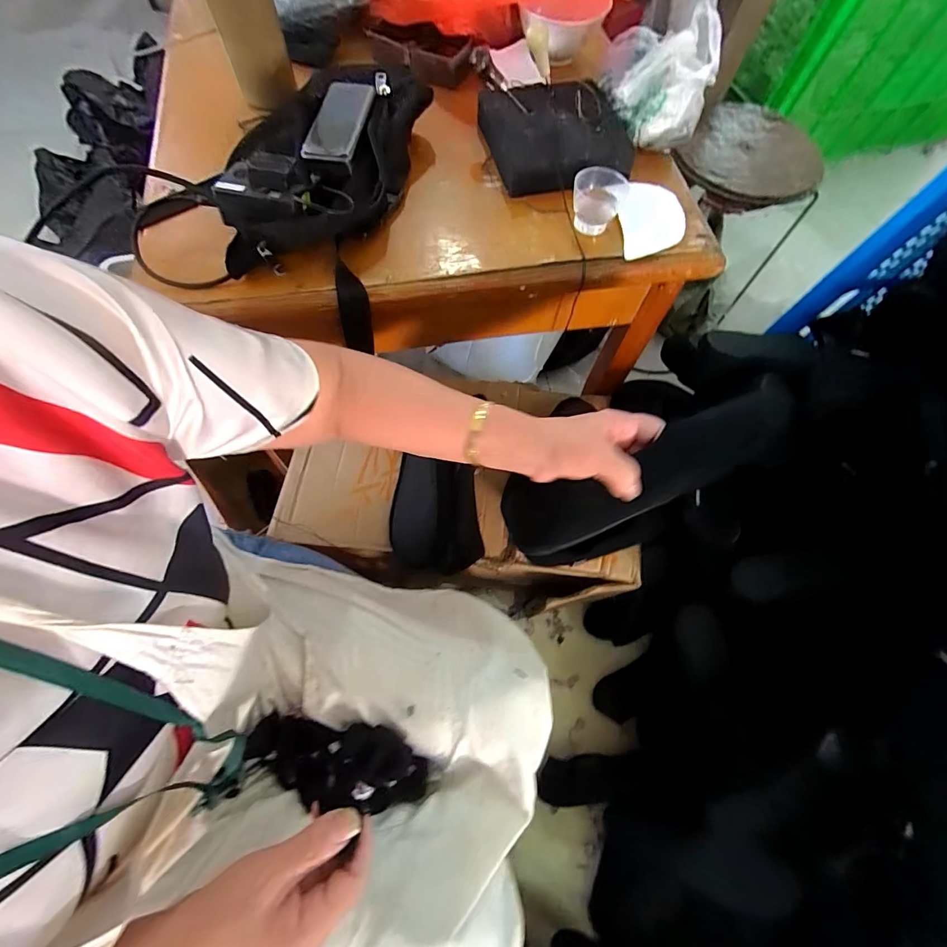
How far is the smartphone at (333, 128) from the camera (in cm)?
44.0
